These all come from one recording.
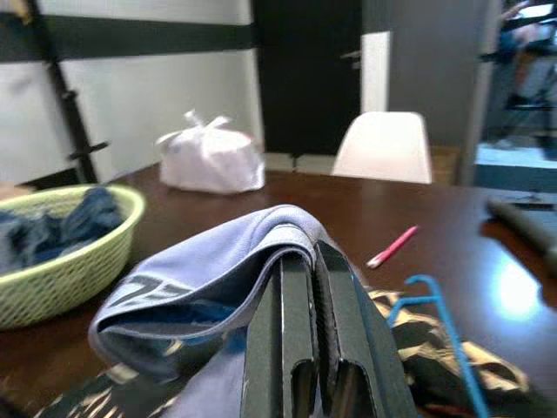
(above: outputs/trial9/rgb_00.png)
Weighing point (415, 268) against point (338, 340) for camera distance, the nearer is point (338, 340).
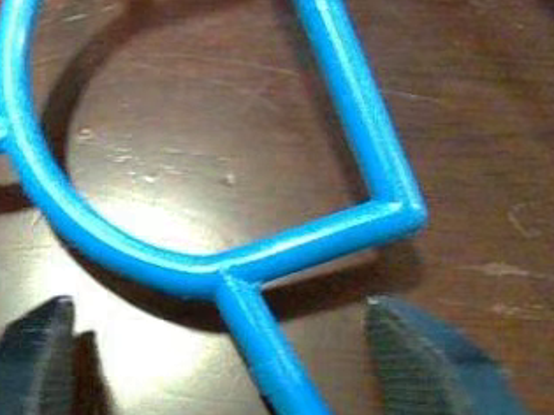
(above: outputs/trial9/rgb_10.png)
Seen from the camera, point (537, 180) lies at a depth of 12.9 centimetres.
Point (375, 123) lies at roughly 11.2 centimetres from the camera.
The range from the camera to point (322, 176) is 12.9 centimetres.
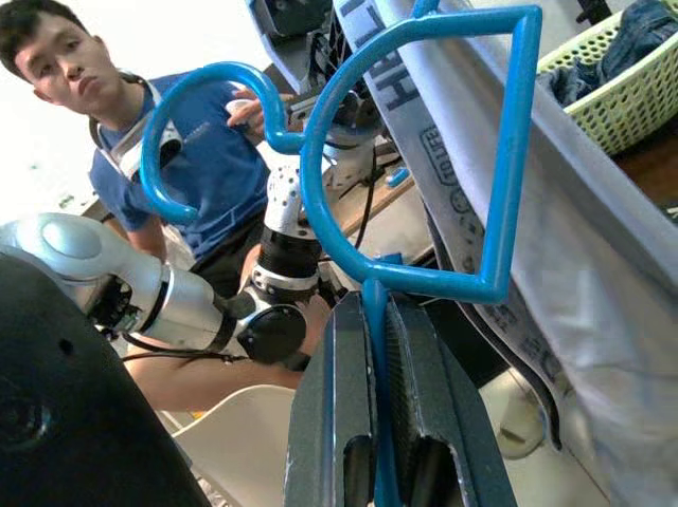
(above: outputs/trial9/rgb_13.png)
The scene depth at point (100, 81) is 88.9 centimetres.
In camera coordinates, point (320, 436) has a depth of 6.4 centimetres.
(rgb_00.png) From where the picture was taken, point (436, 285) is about 42.9 centimetres away.
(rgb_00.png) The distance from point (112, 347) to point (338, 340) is 11.3 centimetres.
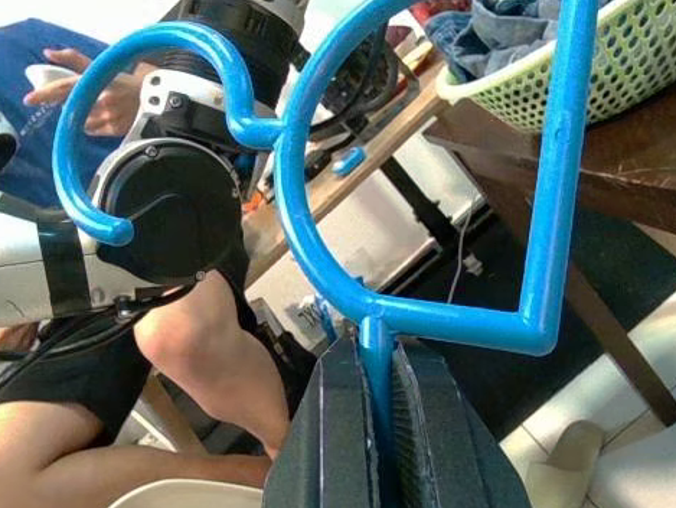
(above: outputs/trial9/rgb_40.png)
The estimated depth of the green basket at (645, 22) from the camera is 41.8 centimetres.
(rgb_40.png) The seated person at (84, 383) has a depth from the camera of 88.5 centimetres.
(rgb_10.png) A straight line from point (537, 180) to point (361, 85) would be 3.7 centimetres long.
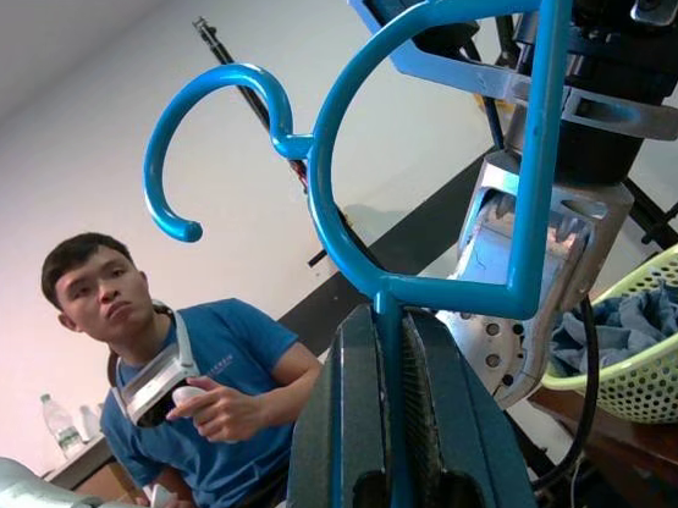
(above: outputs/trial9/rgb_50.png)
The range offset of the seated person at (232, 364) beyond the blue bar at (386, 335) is 96.3 centimetres.
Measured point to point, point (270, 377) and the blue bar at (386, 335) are 104.6 centimetres apart.
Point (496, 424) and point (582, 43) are 16.5 centimetres apart.
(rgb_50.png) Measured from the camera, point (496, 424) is 7.2 centimetres away.
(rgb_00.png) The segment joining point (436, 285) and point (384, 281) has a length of 6.2 centimetres.
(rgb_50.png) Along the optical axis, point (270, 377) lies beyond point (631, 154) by 89.3 centimetres.
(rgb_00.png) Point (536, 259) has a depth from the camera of 45.6 centimetres.
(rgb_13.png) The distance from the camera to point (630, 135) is 47.4 centimetres.
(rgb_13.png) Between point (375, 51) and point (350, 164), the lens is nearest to point (375, 51).
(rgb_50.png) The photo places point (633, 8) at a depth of 17.0 centimetres.
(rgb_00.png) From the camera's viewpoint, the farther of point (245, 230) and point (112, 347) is point (112, 347).
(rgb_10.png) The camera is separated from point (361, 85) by 11.4 centimetres.
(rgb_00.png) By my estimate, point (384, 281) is 44.7 centimetres from the camera.
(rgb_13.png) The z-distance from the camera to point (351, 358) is 7.6 centimetres.
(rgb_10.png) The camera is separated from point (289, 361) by 10.0 centimetres.
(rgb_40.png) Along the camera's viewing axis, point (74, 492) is 83.0 centimetres out.
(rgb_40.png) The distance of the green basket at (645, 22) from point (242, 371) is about 65.4 centimetres.
